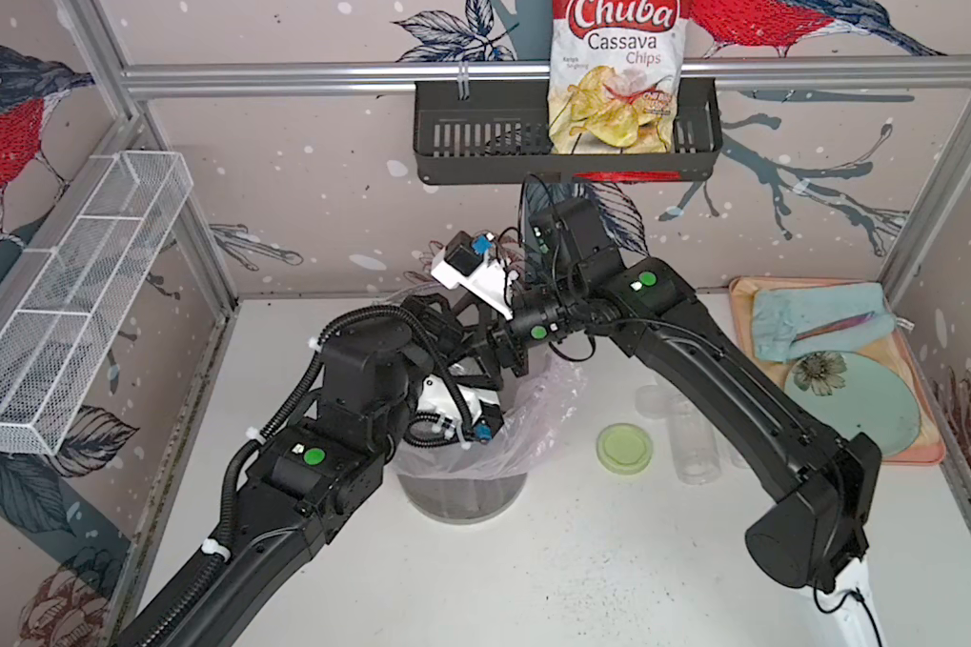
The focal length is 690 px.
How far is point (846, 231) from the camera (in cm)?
120.5
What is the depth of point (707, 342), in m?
0.59
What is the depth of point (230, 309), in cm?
127.0
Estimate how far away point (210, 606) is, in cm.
44.8
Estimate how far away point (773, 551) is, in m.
0.58
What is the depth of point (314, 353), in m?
0.55
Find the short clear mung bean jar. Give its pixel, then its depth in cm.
(696, 440), 101.2 cm
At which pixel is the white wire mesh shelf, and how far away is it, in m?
(50, 340), 0.762 m
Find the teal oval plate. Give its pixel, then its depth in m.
(857, 392), 1.086 m
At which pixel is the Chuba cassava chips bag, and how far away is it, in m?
(619, 23), 0.857 m
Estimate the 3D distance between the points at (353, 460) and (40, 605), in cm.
55.2
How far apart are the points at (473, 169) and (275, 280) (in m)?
0.51
